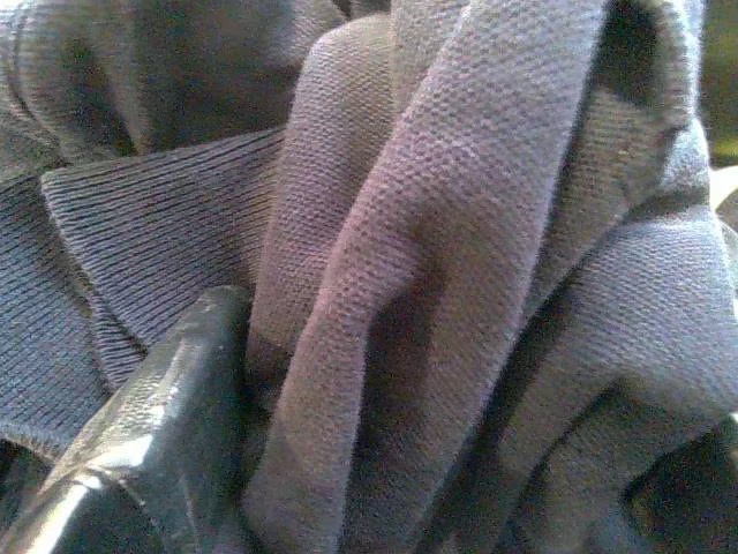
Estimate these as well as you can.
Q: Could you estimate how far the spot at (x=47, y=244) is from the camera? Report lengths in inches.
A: 3.4 in or so.
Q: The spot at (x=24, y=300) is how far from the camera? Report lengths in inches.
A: About 3.3 in.
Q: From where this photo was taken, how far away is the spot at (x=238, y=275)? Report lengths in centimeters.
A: That's 9.3 cm.
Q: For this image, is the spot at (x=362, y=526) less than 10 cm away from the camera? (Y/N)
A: Y
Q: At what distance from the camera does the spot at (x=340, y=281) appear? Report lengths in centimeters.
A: The spot at (x=340, y=281) sits about 5.7 cm away.
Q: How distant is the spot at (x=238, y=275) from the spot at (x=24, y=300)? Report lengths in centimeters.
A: I'd say 3.7 cm.
